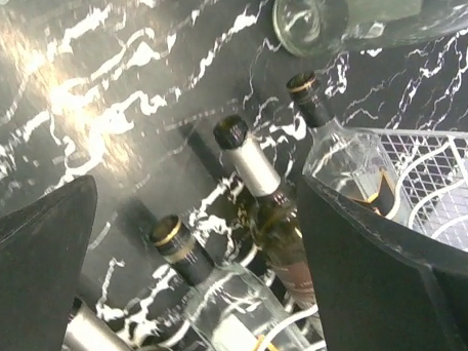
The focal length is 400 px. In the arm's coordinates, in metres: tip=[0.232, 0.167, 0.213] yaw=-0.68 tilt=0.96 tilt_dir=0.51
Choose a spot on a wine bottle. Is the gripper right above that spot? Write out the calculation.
Wine bottle: pixel (231, 309)
Spot straight below the gripper: (83, 154)
Offset right in the picture ~ 0.102 m
Offset up in the picture ~ -0.121 m
Picture right, in the arm's axes = (cos(yaw), sin(yaw)) = (cos(-0.68), sin(-0.68)) = (0.778, -0.629)
Picture up, in the arm's axes = (-sin(yaw), cos(yaw)) = (0.629, 0.778)
Move = offset right * picture right + offset up * picture up = 0.102 * (0.778, -0.629) + (-0.121) * (0.629, 0.778) = (0.003, -0.158) m
New position = tip + move = (0.232, 0.167) + (0.003, -0.158) = (0.235, 0.009) m
Distance to move = sqrt(0.003**2 + (-0.158)**2) = 0.158 m
Lined up (within 0.02 m)? 0.158 >= 0.02, so no
